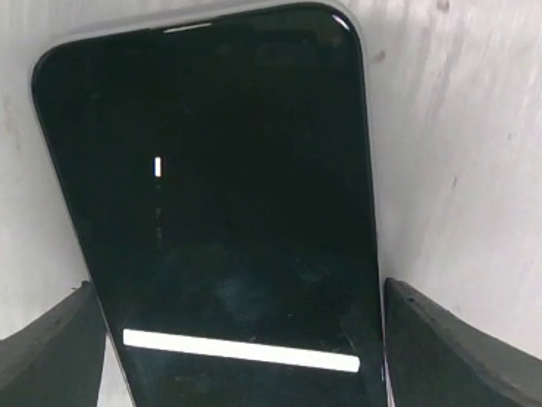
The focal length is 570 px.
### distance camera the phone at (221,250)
13.7 centimeters

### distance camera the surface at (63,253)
14.8 centimeters

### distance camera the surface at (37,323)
11.2 centimeters

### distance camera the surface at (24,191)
14.1 centimeters

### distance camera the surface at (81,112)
12.3 centimeters

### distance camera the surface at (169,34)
11.8 centimeters

